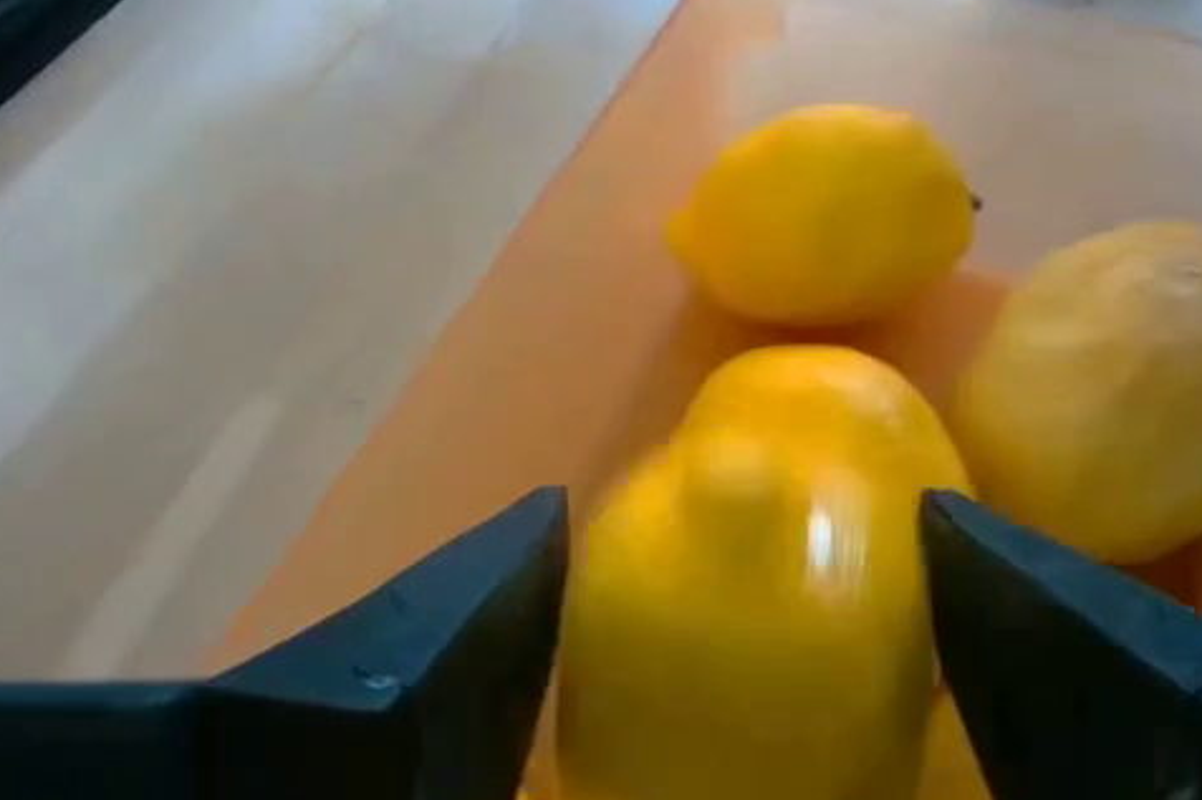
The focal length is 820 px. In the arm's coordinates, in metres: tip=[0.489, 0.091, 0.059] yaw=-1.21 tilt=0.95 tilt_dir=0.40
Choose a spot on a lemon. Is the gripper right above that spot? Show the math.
Lemon: pixel (743, 589)
Where the gripper would land: (751, 524)
Gap right in the image ≈ -0.002 m
Gap up in the image ≈ -0.015 m
Image right, in the arm's axes = (cos(yaw), sin(yaw)) = (cos(-1.21), sin(-1.21)) = (0.353, -0.936)
Image up, in the arm's axes = (-sin(yaw), cos(yaw)) = (0.936, 0.353)
Move = gap right × image right + gap up × image up = -0.002 × (0.353, -0.936) + (-0.015) × (0.936, 0.353) = (-0.015, -0.003) m
New position = tip + move = (0.489, 0.091) + (-0.015, -0.003) = (0.474, 0.088) m
Distance to move = √((-0.015)² + (-0.003)²) = 0.015 m
Lined up (within 0.02 m)? 0.015 < 0.02, so yes
